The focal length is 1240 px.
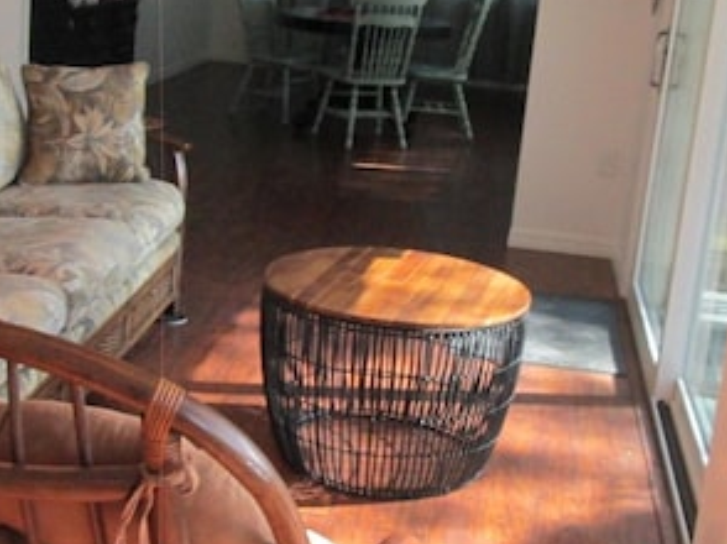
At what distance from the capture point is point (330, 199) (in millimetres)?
6101

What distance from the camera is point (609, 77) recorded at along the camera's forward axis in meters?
5.35

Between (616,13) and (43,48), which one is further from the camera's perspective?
(43,48)

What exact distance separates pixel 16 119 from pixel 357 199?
8.09 feet

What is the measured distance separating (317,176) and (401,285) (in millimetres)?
3458

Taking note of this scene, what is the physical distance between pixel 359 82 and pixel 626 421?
4.21m

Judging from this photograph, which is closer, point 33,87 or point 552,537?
point 552,537

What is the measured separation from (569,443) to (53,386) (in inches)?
56.6

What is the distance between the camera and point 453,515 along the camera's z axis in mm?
3004

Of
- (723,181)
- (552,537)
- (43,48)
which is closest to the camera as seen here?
(552,537)

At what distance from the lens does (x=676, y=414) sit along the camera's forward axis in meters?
3.68

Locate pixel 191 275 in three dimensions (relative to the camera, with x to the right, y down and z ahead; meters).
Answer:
(-0.65, 0.01, 4.68)

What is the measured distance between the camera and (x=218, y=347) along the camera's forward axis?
3.97 metres

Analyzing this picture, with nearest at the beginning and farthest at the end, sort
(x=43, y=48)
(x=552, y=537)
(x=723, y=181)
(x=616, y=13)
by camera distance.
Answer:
(x=552, y=537), (x=723, y=181), (x=616, y=13), (x=43, y=48)

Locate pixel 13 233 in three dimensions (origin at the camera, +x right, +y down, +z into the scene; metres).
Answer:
(-0.95, -0.10, 3.33)

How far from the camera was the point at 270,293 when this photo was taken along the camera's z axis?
307 centimetres

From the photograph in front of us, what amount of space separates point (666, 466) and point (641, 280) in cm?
148

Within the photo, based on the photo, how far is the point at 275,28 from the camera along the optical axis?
8.87 metres

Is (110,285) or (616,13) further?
(616,13)

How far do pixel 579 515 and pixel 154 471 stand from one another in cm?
207

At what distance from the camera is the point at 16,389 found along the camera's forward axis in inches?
46.8

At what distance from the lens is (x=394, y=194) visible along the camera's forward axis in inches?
250

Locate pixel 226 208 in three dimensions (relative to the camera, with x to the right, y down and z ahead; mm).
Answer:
(-637, -292, 5721)
